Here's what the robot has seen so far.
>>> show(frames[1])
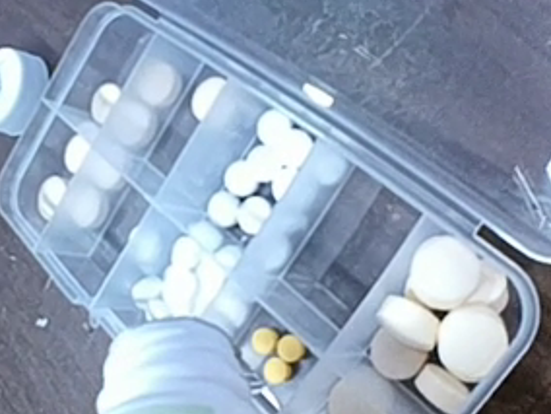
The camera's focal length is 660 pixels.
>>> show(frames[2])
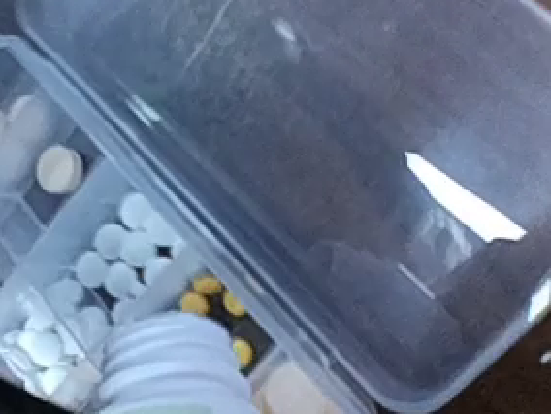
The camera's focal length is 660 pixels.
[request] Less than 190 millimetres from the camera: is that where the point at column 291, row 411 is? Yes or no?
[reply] Yes.
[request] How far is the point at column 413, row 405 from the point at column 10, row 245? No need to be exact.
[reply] Around 103 millimetres.
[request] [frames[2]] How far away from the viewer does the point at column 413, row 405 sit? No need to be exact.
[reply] Around 121 millimetres.
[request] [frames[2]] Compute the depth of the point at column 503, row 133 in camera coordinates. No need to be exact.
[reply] Around 121 millimetres.
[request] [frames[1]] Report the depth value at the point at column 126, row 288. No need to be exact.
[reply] Around 161 millimetres.
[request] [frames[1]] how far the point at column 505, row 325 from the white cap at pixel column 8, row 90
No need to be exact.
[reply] Around 151 millimetres.
